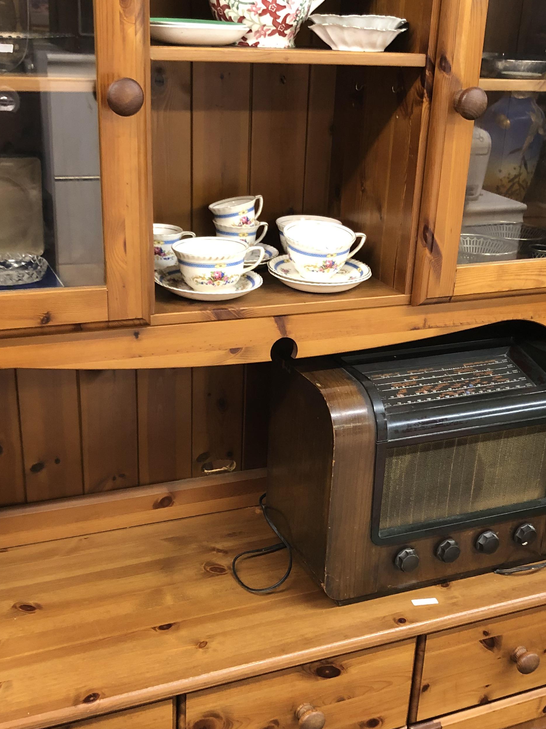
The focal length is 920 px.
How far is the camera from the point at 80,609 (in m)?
1.28

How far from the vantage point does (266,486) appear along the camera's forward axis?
1575 mm

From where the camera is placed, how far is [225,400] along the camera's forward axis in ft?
5.21

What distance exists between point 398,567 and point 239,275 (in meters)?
0.48

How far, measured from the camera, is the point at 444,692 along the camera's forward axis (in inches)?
54.5

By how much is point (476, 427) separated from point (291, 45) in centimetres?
59

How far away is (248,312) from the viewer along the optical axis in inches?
48.6

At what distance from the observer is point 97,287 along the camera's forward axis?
1126mm

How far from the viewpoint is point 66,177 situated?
1.09 m

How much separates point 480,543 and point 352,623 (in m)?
0.25

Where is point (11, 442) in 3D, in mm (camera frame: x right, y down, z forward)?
(-411, 124, 1442)

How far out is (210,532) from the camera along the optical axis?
1.52 metres

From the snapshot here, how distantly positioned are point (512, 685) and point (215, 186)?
928 millimetres

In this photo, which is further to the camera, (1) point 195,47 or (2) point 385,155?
(2) point 385,155

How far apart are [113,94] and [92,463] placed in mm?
663

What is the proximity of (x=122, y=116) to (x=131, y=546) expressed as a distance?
70 centimetres

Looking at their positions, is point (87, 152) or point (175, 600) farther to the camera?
point (175, 600)

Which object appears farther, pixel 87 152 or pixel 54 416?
pixel 54 416

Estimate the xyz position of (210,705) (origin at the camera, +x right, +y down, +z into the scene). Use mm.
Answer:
(-84, 455, 1197)

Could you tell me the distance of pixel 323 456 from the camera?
1.27 meters

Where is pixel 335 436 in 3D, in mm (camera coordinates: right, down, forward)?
(84, 97, 1233)
